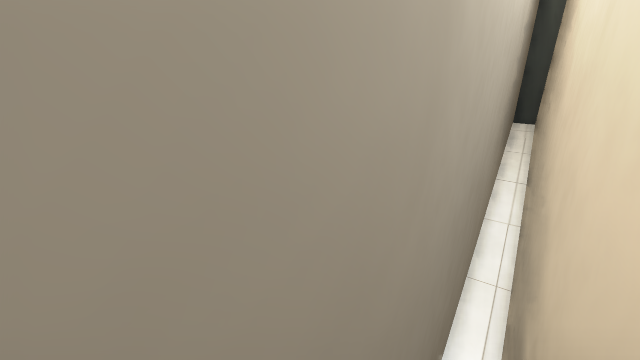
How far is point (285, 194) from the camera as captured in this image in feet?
0.310

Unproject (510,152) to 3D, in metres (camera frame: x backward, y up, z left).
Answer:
(-1.792, 0.158, -1.092)

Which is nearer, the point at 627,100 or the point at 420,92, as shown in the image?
the point at 420,92

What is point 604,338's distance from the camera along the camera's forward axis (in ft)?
0.684

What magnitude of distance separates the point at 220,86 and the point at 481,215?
117.8cm

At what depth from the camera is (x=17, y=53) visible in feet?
0.131

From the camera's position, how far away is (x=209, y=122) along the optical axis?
0.067 metres

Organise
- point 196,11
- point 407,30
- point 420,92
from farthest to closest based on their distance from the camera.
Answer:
point 420,92
point 407,30
point 196,11

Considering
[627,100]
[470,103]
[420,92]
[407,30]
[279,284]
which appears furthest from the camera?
[470,103]

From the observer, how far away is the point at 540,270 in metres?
0.525

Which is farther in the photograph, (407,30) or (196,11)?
(407,30)

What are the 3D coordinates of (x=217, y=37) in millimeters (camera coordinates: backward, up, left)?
(-64, 29, 21)

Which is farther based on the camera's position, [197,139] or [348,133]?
[348,133]

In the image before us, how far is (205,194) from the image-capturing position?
6.9 centimetres

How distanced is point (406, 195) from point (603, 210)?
0.651 ft

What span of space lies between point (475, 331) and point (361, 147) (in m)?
0.960

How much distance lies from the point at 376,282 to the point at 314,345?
69 mm

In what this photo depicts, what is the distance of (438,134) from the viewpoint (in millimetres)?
257

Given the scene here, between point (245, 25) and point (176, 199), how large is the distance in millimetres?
41

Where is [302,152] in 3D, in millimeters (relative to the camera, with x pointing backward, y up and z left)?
(-98, 9, 5)

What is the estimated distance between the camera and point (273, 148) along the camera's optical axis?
0.281ft

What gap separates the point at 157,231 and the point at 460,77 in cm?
29.7

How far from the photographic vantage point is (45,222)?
1.81 inches
